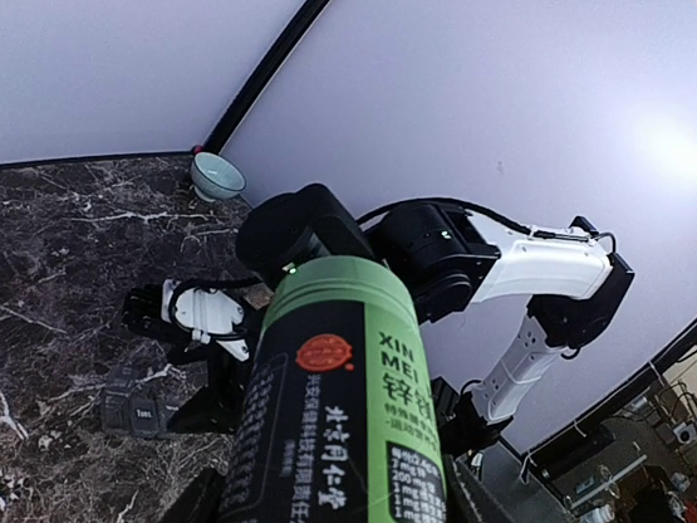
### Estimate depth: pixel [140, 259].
Maybe 0.552 meters.

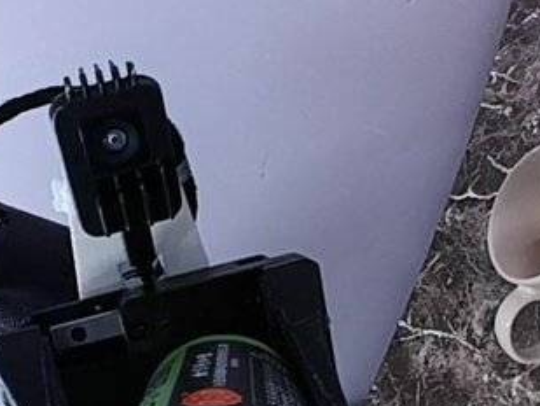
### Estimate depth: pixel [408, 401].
Maybe 0.618 meters.

